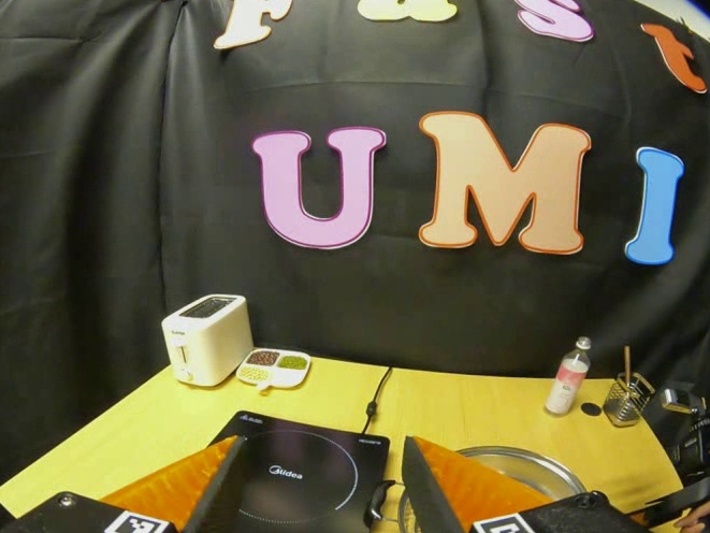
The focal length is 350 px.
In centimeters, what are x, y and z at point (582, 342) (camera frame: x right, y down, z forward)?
(43.0, 14.7, 52.6)

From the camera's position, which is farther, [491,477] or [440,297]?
[440,297]

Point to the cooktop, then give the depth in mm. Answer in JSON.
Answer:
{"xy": [301, 501], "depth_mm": 313}

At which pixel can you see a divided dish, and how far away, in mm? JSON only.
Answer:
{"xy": [274, 368], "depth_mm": 702}

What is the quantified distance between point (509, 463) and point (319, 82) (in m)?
0.854

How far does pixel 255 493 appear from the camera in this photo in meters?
0.317

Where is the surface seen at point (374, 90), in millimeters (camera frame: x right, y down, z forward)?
(47, -409, 618)

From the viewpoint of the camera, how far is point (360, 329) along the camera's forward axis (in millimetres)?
758

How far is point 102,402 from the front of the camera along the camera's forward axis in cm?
61.5

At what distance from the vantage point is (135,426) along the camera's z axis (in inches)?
17.69

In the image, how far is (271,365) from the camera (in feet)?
2.331

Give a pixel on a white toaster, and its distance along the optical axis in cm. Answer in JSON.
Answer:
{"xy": [206, 337], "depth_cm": 58.9}

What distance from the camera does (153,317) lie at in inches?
30.21

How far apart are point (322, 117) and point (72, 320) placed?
751 mm

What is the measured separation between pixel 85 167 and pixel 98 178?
0.163 feet

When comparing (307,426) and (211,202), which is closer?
(307,426)

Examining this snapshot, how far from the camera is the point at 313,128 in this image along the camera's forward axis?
0.672 m

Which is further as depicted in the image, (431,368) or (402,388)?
(431,368)

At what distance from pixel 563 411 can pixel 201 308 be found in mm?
790

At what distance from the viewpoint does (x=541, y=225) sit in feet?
1.994
